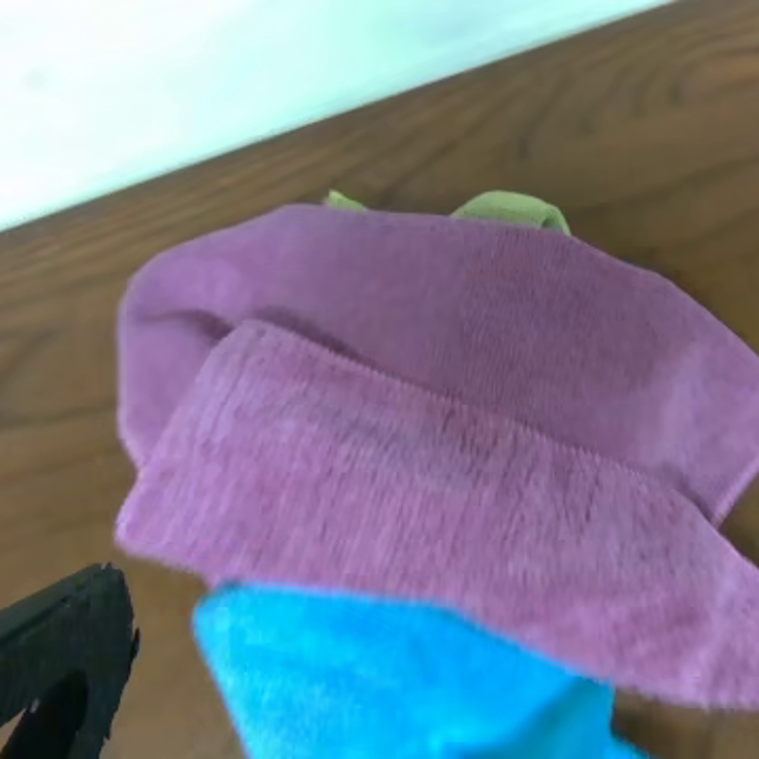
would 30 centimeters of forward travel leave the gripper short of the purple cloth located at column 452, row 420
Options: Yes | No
No
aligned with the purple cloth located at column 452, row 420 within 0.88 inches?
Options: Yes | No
No
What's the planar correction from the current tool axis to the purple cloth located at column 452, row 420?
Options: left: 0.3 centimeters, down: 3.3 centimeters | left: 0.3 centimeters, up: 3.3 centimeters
left: 0.3 centimeters, down: 3.3 centimeters
